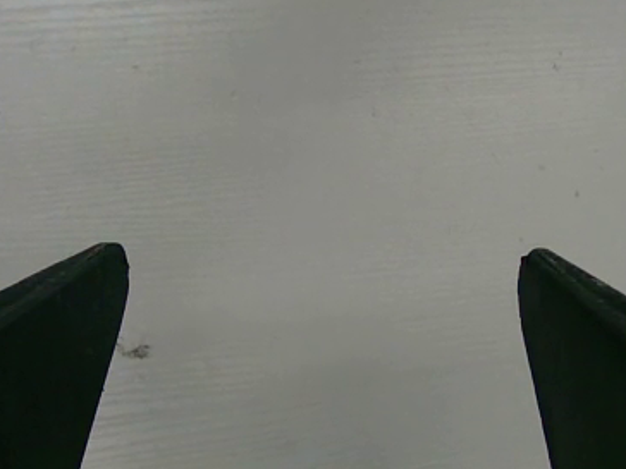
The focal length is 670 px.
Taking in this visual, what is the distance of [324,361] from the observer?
33.3 cm

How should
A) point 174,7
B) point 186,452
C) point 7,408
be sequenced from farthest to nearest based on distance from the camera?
point 186,452 → point 174,7 → point 7,408

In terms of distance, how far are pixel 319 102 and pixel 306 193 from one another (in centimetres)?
4.4

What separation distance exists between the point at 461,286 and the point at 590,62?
0.135 m

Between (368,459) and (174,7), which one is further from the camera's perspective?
(368,459)

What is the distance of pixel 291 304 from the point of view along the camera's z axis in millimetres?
326

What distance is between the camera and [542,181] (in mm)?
342

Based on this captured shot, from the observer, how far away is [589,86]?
34.0 centimetres

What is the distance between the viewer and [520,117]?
1.100 ft

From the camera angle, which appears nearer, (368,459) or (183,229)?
(183,229)

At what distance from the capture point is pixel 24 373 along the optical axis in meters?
0.107

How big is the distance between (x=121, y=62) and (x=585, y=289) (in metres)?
0.243

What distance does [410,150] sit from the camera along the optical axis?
0.327m

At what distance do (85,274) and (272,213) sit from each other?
19.2cm

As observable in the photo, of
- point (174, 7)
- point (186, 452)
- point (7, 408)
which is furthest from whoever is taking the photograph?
point (186, 452)

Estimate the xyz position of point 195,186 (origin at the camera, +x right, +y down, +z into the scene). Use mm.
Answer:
(-54, -22, 311)

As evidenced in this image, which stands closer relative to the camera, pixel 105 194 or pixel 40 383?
pixel 40 383

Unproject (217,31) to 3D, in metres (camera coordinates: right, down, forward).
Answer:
(-0.044, -0.093, 0.304)

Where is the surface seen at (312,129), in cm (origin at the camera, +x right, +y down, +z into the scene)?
(0.0, -5.0, 31.7)

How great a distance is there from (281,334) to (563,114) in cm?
18.2

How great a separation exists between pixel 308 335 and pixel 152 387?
0.250 ft

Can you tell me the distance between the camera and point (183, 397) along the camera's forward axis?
1.058 ft

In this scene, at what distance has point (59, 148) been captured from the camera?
0.298 m
